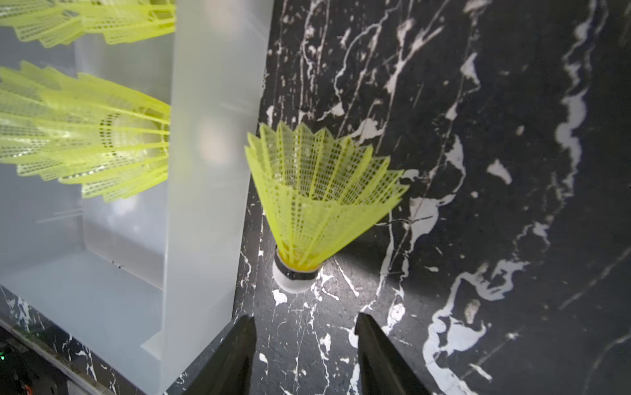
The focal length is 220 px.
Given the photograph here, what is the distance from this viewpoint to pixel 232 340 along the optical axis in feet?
0.249

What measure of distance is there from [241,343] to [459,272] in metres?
0.104

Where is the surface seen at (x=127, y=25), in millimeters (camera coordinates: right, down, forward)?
(-89, -81, 110)

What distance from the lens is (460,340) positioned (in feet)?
0.373

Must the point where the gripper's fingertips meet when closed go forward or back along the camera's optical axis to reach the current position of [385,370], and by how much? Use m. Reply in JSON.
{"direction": "back", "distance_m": 0.026}

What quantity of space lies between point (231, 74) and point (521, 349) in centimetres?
18.2

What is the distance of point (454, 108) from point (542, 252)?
0.070 m

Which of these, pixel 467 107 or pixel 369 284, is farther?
pixel 369 284

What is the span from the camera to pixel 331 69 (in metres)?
0.113

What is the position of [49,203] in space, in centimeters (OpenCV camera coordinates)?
(-21.1, 0.2, 18.1)

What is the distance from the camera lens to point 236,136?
116 millimetres

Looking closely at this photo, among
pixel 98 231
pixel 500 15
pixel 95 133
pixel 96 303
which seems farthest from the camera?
pixel 98 231

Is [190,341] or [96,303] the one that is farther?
[96,303]

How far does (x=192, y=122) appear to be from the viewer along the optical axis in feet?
0.289

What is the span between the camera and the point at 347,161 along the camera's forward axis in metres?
0.118

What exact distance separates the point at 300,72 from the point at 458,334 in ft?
0.500

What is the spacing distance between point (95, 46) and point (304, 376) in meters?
0.267

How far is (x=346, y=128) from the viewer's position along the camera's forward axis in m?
0.115

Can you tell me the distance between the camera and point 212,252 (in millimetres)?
122

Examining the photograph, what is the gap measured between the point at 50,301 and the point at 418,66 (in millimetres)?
261

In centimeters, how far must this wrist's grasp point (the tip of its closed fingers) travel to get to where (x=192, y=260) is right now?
6.3

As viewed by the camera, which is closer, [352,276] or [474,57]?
[474,57]

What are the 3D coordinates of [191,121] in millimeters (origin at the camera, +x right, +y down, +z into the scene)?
(-46, -29, 87)

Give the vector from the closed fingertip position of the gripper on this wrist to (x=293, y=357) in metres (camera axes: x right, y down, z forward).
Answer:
(-0.009, 0.050, 0.056)

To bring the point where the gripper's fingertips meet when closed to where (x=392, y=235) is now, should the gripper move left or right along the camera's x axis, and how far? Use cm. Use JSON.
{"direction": "right", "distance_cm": 4.5}

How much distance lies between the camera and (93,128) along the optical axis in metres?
0.109

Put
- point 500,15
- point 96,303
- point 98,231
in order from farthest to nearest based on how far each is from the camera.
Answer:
point 98,231 > point 96,303 > point 500,15
